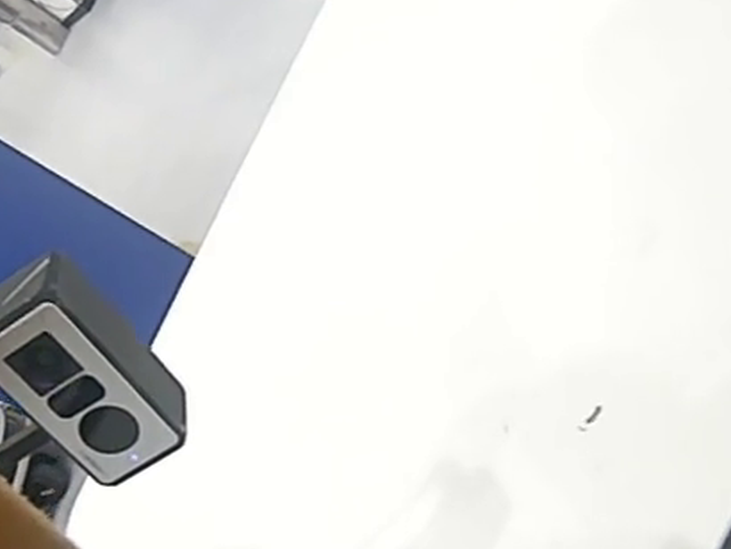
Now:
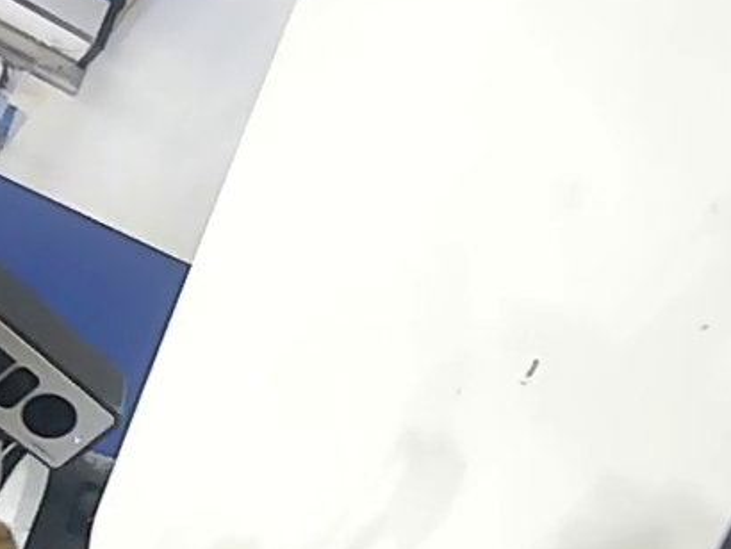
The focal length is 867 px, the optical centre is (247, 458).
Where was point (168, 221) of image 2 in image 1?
[156, 199]
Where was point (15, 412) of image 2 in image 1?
[72, 423]
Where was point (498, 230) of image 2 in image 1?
[553, 265]
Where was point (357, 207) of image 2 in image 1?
[391, 219]
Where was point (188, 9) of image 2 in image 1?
out of view
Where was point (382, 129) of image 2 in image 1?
[423, 141]
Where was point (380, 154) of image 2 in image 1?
[420, 167]
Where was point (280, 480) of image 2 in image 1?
[294, 495]
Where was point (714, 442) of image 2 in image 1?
out of view
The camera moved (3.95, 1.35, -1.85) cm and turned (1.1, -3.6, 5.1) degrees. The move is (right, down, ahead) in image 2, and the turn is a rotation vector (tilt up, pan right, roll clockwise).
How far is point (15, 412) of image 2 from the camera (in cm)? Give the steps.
In image 1: (72, 423)
Lens distortion: small
Corrected for the turn = (72, 423) rotated by (-1.1, 3.6, -5.1) degrees = (126, 453)
Shift in x = 126 - 15 = 111 px
Pixels from centre = 126 - 247 = -121 px
Depth = (focal length * move right - pixels from centre * move ahead) / shift = (867 * 3.95 - (-121) * (-1.85)) / 111 = (3424.65 - 223.85) / 111 = 3200.8 / 111 = 28.8 cm
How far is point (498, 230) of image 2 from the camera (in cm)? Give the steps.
In image 1: (553, 265)
Lens distortion: small
Corrected for the turn = (553, 265) rotated by (-1.1, 3.6, -5.1) degrees = (596, 249)
Shift in x = 596 - 498 = 98 px
Pixels from centre = 596 - 247 = 349 px
Depth = (focal length * move right - pixels from centre * move ahead) / shift = (867 * 3.95 - 349 * (-1.85)) / 98 = (3424.65 - (-645.65)) / 98 = 4070.3 / 98 = 41.5 cm
